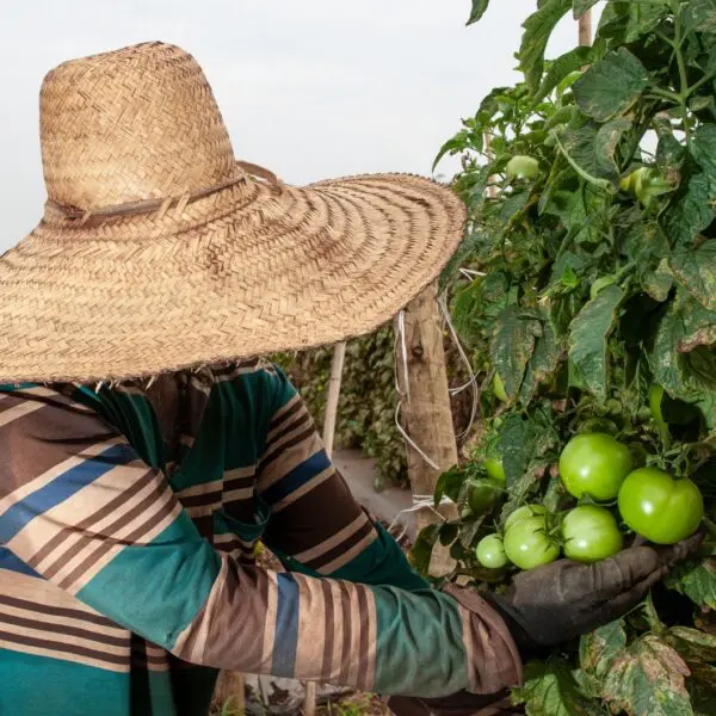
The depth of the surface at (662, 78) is 139.3 cm.
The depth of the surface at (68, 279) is 160.8 cm.
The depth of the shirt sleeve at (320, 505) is 188.5 cm.
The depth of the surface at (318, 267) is 162.9 cm.
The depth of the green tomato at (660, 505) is 143.3 cm.
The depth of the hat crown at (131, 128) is 159.6 cm.
